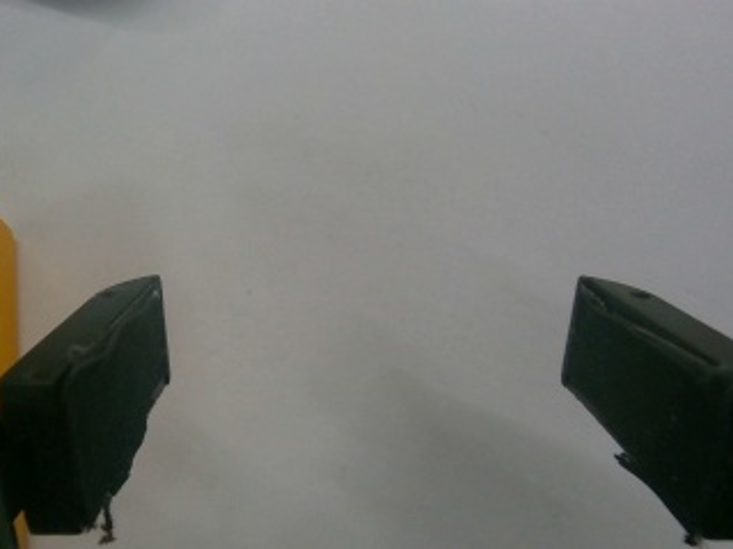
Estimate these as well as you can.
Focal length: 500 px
How far back from the lens is the spot at (292, 92) (meters)? Reply in plain English.
=> 0.200 m, roughly.
How far away from the viewer does the spot at (321, 518) sit (meters)? Reply in plain English.
=> 0.126 m, roughly.
Tell me the distance from the camera to the spot at (193, 191). I need it in meters. Reply in plain English.
=> 0.175 m or so.
Depth order question: does the spot at (42, 305) come after the spot at (372, 101) going away from the camera?
=> no
Give me the depth of the spot at (186, 328). I need it in meters. Reply in plain English.
=> Roughly 0.150 m from the viewpoint.
Please tell me the depth of the spot at (172, 287) as seen from the camera. I need it in meters. Reply in plain English.
=> Around 0.156 m.
